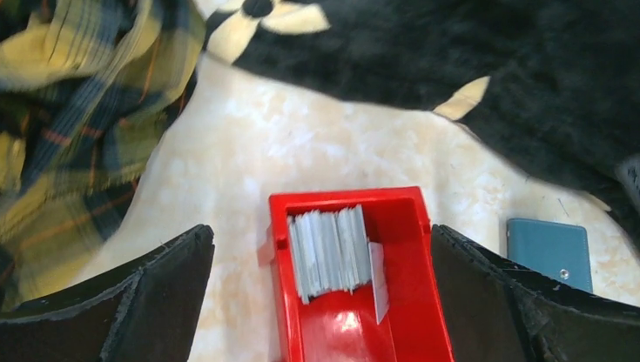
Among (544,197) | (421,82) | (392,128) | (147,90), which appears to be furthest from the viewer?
(544,197)

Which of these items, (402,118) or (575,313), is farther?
(402,118)

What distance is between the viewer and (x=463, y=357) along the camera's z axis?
0.371ft

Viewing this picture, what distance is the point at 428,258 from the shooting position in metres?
0.27

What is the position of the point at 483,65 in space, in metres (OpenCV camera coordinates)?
(0.156, -0.110, 0.357)

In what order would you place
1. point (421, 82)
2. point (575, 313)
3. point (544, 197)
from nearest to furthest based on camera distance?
1. point (575, 313)
2. point (421, 82)
3. point (544, 197)

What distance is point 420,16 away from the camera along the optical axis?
32.6 centimetres

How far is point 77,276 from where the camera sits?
27.0cm

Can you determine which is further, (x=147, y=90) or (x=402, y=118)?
(x=402, y=118)

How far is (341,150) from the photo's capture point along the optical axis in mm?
372

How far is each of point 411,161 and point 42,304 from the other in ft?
1.17

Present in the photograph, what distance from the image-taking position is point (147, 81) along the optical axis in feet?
0.86

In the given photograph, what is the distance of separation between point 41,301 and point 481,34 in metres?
0.36

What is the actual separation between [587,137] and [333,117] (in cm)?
24.9

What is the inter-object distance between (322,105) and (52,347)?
34.1 centimetres

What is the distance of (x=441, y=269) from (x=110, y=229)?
230 millimetres

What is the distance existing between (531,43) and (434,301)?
0.773ft

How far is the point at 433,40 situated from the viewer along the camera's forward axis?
34.0 centimetres

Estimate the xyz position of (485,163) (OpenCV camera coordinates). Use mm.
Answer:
(187, -20, 423)

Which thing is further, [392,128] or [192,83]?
[392,128]

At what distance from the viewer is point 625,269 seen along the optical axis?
0.44 metres

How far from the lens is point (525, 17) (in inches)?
12.32

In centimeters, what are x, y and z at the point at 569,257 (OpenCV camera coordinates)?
(25.2, 7.7, 37.4)
